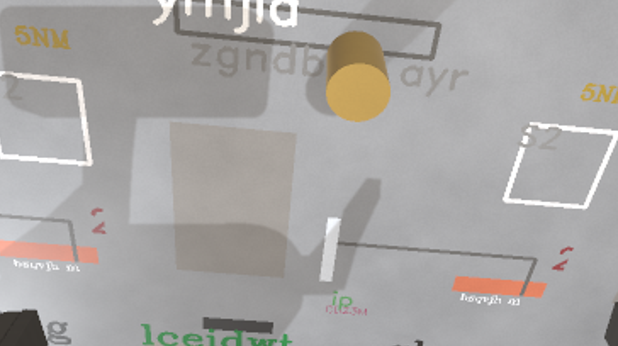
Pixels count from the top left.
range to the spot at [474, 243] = 24.4 cm
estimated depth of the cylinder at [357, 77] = 17.2 cm
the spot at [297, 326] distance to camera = 27.6 cm
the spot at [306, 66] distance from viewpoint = 20.1 cm
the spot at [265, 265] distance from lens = 25.4 cm
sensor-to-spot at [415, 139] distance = 21.6 cm
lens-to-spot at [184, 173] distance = 22.8 cm
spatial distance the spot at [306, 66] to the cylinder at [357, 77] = 3.4 cm
